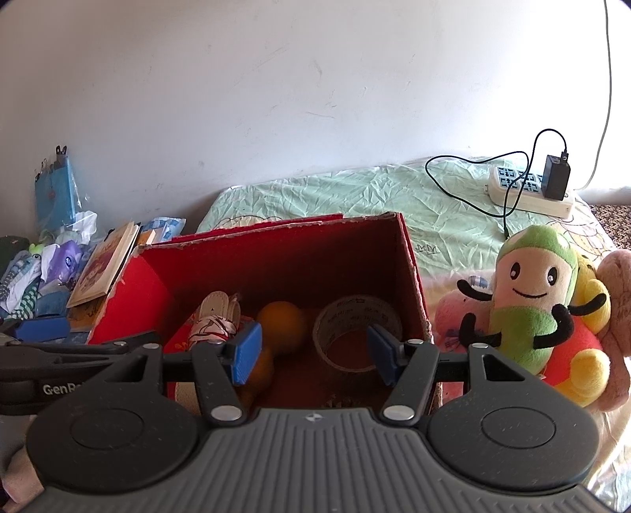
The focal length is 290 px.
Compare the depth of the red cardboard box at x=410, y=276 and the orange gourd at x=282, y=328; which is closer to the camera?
The nearer one is the red cardboard box.
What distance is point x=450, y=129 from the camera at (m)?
0.52 meters or so.
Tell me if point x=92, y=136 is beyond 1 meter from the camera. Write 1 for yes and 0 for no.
0
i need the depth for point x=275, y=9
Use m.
Depth: 0.38 meters.
